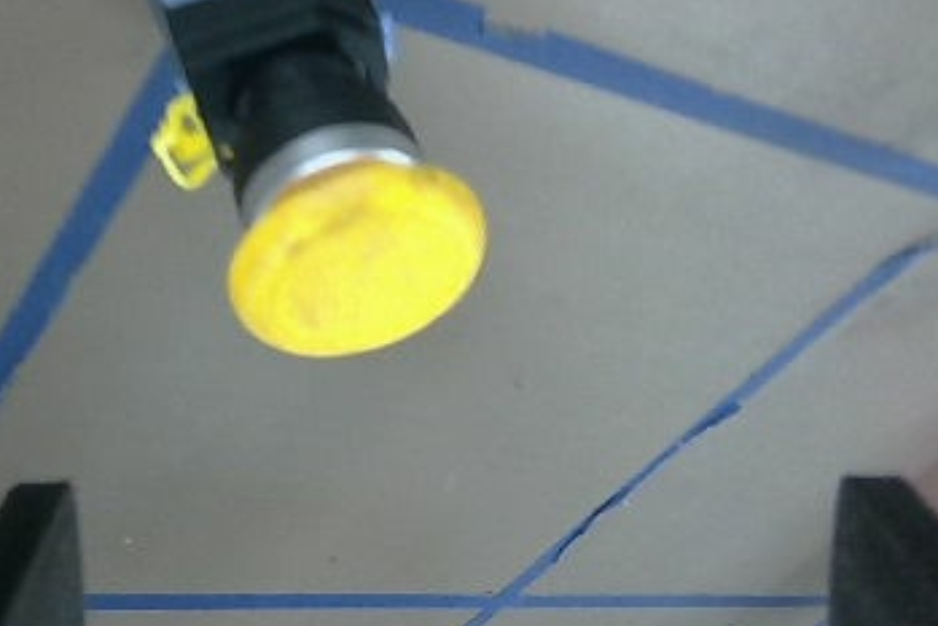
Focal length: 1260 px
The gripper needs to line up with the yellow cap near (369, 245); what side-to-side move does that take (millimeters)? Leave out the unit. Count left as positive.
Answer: 11
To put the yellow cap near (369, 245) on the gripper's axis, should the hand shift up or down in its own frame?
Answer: up
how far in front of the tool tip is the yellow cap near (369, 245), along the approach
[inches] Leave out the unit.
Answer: 0.7
